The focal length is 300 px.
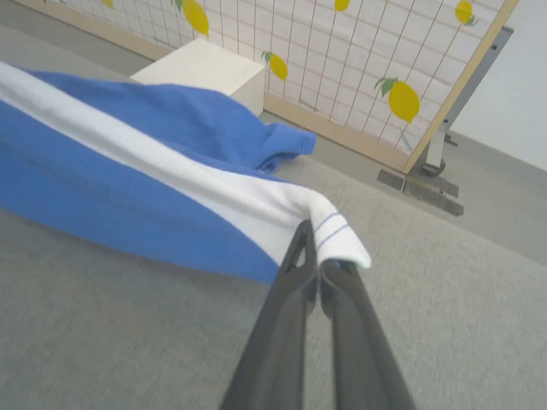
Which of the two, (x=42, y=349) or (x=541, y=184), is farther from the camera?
(x=541, y=184)

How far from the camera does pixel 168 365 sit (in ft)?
0.621

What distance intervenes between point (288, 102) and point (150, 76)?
0.353 m

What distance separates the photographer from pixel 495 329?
8.64 inches

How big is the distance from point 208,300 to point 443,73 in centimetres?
63.8

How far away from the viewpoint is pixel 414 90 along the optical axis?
63.3cm

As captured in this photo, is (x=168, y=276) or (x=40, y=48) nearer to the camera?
(x=168, y=276)

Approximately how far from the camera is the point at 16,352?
18.8cm

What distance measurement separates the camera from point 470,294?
23.6 cm

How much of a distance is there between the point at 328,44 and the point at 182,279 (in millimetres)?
641

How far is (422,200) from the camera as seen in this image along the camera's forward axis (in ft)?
2.498

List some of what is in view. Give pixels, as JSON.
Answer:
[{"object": "white hem", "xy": [337, 232]}]

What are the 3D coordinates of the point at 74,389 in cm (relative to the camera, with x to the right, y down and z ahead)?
(-11.3, 10.6, 17.9)

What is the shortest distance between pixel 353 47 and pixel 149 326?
2.191 feet

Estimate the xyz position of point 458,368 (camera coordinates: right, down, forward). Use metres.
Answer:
(0.132, 0.117, 0.199)

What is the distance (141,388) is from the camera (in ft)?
0.596

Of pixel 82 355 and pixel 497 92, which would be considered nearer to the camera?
pixel 82 355

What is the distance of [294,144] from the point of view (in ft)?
0.994
